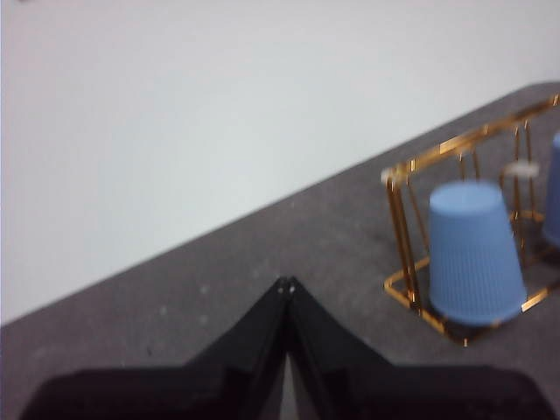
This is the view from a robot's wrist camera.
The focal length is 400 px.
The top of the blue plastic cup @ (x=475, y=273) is 14.9 centimetres above the table.
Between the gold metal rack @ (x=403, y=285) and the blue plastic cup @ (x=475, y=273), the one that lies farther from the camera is the gold metal rack.
